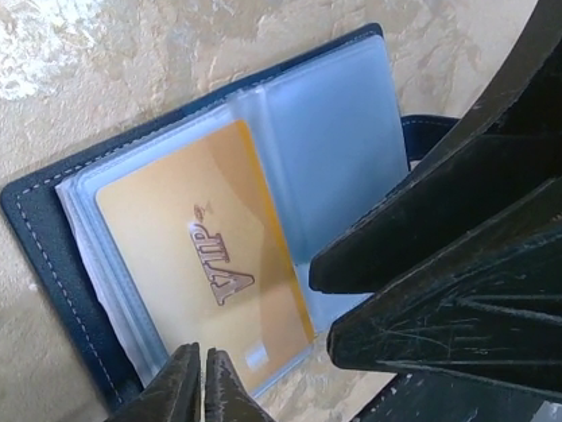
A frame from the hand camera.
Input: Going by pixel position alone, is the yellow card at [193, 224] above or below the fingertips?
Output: above
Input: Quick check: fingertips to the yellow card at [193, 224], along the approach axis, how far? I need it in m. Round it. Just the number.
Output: 0.03
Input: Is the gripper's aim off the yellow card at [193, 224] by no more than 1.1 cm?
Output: no
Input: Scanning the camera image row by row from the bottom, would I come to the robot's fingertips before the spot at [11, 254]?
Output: yes
